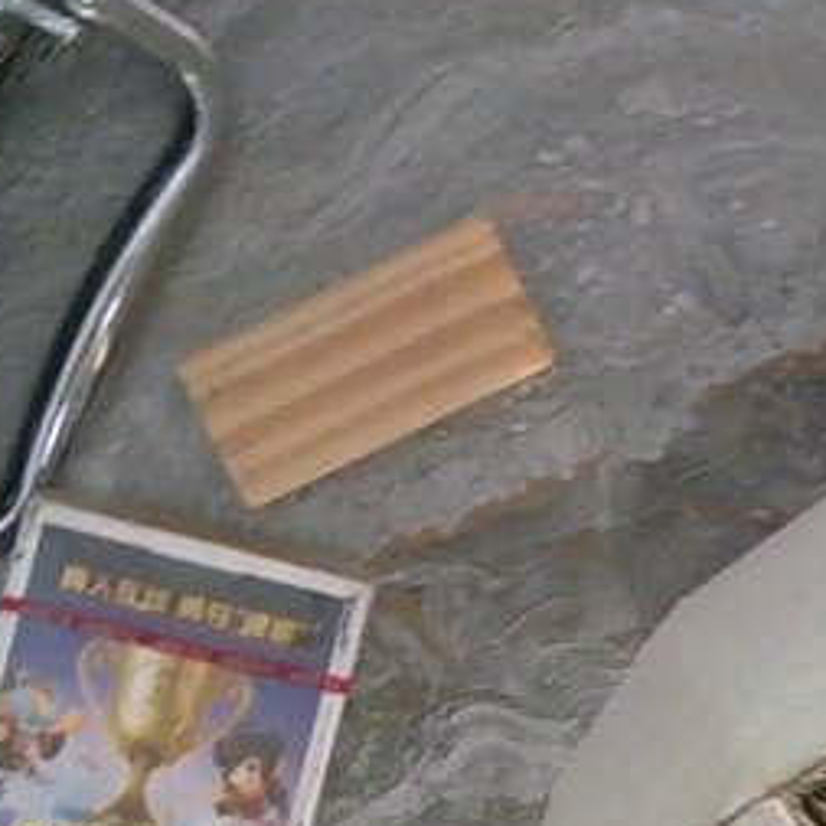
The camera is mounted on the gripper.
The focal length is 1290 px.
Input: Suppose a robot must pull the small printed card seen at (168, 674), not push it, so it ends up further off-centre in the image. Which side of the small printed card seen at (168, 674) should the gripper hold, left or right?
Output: left
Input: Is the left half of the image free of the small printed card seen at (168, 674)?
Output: no
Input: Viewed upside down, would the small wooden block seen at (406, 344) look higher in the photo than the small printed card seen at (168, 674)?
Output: no
